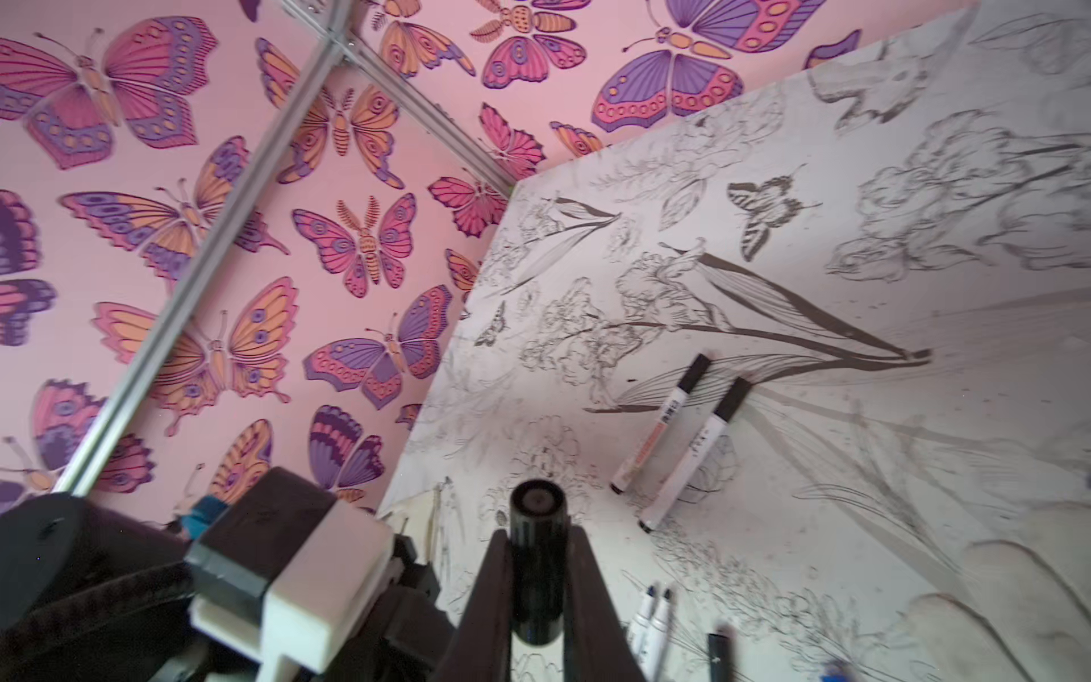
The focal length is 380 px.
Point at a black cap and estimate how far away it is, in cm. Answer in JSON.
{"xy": [740, 387], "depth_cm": 29.8}
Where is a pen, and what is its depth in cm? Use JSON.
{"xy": [695, 373], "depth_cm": 33.0}
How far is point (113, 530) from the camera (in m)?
0.148
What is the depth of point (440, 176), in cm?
77.5
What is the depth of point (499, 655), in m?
0.061
